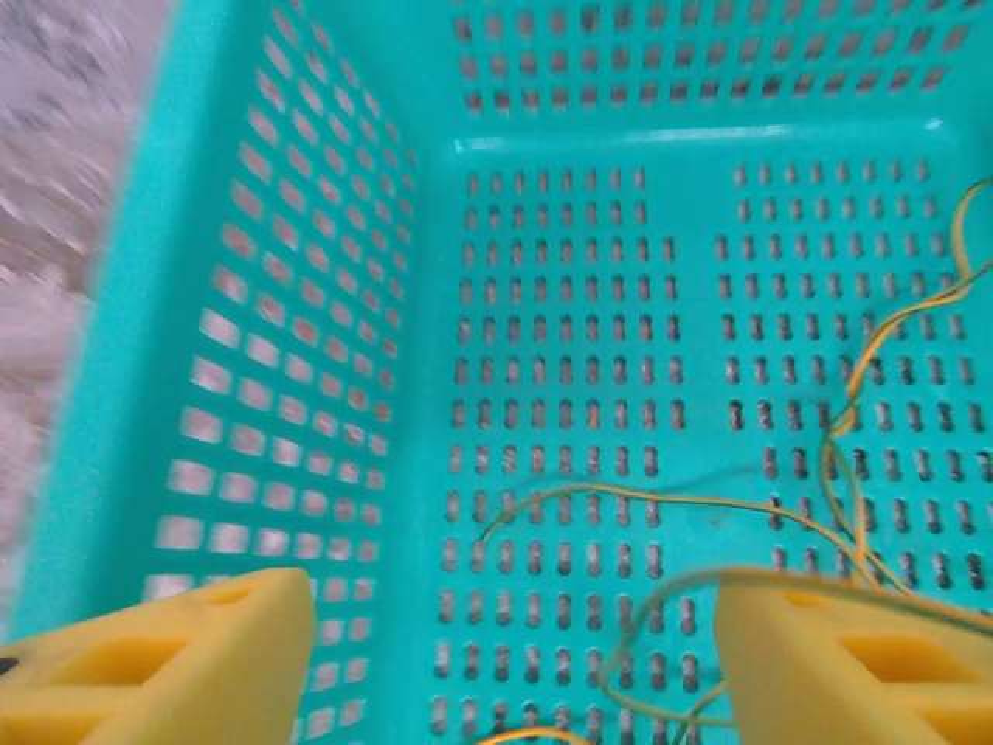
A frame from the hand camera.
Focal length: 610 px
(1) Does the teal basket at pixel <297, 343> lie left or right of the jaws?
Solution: I'd say left.
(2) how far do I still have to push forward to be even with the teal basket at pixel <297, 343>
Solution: The teal basket at pixel <297, 343> is 2.8 in ahead.
